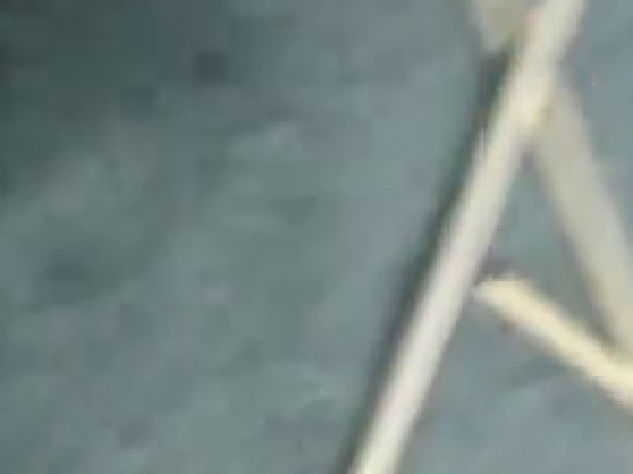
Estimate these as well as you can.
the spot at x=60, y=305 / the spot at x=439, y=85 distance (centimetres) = 8.9
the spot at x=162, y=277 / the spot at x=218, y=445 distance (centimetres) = 3.5
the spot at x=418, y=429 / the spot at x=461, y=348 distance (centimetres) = 2.0
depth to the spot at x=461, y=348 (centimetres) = 21.5
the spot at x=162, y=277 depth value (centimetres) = 21.0
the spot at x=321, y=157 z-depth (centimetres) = 21.6
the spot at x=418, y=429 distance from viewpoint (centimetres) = 21.3
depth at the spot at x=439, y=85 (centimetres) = 22.0
